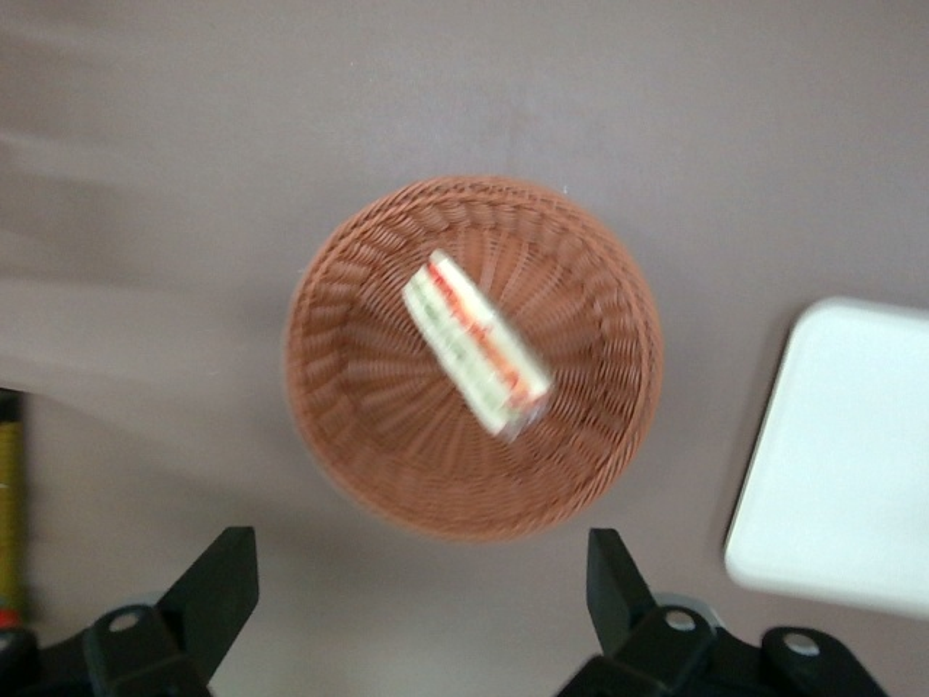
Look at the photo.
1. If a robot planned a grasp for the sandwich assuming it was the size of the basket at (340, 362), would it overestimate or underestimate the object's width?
overestimate
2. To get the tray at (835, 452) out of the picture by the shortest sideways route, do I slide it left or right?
right
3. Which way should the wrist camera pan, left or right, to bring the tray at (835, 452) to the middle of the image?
right
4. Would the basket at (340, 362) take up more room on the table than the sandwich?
yes
